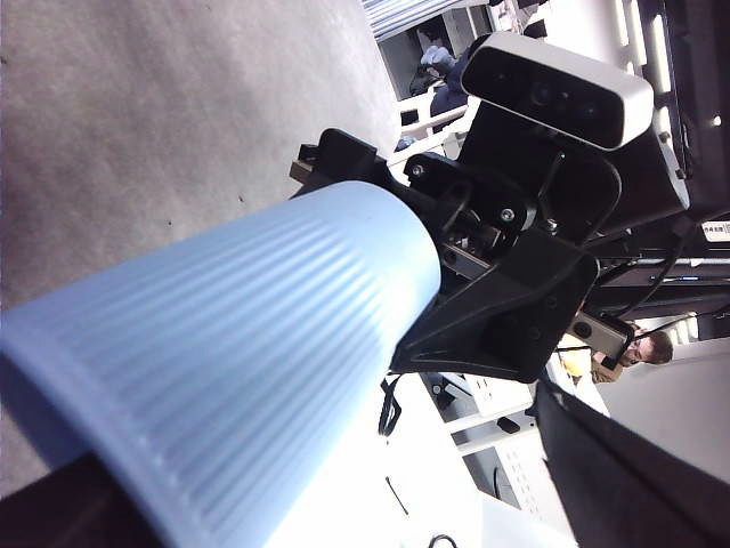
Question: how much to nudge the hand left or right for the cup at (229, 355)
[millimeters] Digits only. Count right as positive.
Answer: -25

